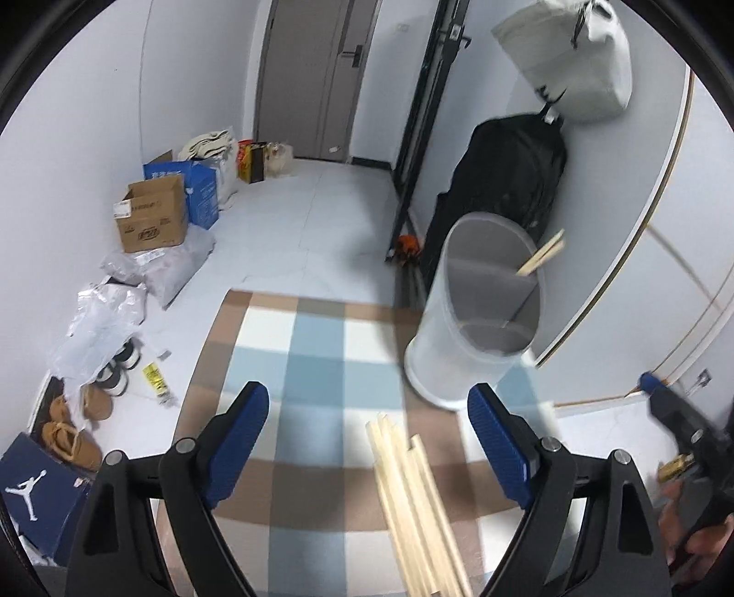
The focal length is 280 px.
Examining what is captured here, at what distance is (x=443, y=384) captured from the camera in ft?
0.88

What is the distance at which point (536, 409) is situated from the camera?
30.8cm

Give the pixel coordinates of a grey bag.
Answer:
(569, 60)

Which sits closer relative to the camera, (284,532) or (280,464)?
(284,532)

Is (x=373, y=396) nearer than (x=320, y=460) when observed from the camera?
No

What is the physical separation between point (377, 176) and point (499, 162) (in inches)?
75.19

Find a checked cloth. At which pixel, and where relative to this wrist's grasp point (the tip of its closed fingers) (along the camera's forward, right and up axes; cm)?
(311, 368), offset (17.3, -6.0, -2.5)

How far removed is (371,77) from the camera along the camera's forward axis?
65.85 inches

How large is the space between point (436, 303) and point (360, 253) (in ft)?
3.40

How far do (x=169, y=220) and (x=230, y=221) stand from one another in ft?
1.61

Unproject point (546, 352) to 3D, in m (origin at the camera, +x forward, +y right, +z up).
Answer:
(0.456, 0.341, -0.073)

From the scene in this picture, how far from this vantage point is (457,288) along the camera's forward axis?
25.4 cm

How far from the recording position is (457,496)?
223mm

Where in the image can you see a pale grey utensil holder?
[477,317]

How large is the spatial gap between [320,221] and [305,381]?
123.8 cm

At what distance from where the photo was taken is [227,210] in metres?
1.32

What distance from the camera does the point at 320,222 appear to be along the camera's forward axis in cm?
138.3

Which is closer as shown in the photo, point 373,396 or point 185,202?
point 373,396

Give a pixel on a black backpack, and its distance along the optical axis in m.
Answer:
(505, 184), 0.395 m

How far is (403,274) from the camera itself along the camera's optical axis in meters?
1.14

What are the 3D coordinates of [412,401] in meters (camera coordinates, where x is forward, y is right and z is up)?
(0.298, 0.051, -0.097)
